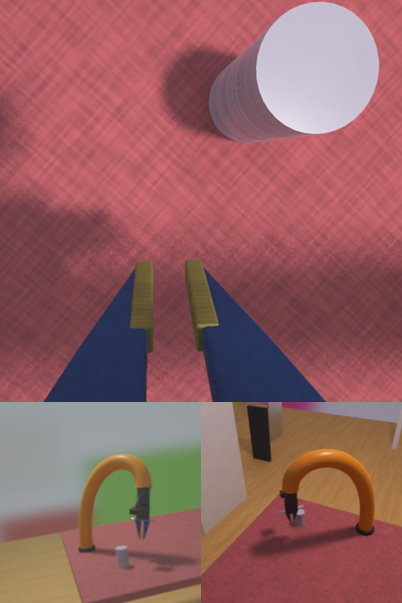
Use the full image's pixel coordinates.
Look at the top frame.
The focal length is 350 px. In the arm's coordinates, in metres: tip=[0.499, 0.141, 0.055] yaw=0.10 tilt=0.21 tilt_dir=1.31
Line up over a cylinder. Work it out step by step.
Cylinder: pixel (298, 77)
Spot straight below the gripper: (151, 221)
Gap right in the image ≈ 0.054 m
Gap up in the image ≈ 0.067 m
Image right, in the arm's axes = (cos(yaw), sin(yaw)) = (cos(0.10), sin(0.10)) = (0.995, 0.100)
Image up, in the arm's axes = (-sin(yaw), cos(yaw)) = (-0.100, 0.995)
Move = gap right × image right + gap up × image up = 0.054 × (0.995, 0.100) + 0.067 × (-0.100, 0.995) = (0.047, 0.072) m
Goal = tip + move = (0.499, 0.141) + (0.047, 0.072) = (0.546, 0.213) m
Length of the move = √(0.047² + 0.072²) = 0.086 m
Already lined up (within 0.02 m)? 0.086 ≥ 0.02, so no
